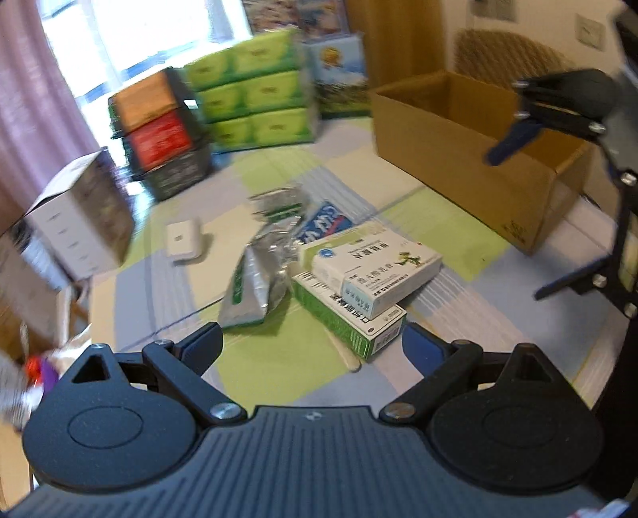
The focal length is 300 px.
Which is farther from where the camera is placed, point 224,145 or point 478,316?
point 224,145

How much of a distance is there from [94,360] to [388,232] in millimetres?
346

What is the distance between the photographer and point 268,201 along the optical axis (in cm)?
43.6

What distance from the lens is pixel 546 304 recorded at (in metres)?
0.272

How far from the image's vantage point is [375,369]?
279 mm

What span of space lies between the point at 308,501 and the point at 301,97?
611mm

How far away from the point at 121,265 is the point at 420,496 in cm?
57.5

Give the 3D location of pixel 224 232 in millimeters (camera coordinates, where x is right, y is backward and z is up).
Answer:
(-148, -474, 38)

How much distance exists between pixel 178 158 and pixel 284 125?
229mm

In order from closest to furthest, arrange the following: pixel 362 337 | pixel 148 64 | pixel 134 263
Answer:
1. pixel 362 337
2. pixel 134 263
3. pixel 148 64

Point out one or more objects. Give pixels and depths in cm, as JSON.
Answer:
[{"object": "white carton", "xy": [80, 223], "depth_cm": 37.8}, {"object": "white medicine box", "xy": [375, 267], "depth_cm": 30.2}, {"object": "blue packet", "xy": [323, 227], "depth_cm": 37.5}, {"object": "green-and-white box", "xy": [351, 319], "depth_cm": 27.4}, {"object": "crumpled silver foil pouch", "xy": [259, 279], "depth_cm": 34.3}, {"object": "cardboard box", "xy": [471, 167], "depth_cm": 33.2}]

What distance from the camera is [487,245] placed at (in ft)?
1.149

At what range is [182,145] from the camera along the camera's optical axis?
523 mm

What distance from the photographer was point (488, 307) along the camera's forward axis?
0.294m

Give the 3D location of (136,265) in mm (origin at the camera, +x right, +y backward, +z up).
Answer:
(-318, -465, -20)

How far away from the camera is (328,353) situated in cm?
30.4

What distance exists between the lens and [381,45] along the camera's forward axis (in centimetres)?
72.7

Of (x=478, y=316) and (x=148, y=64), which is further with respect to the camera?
(x=148, y=64)
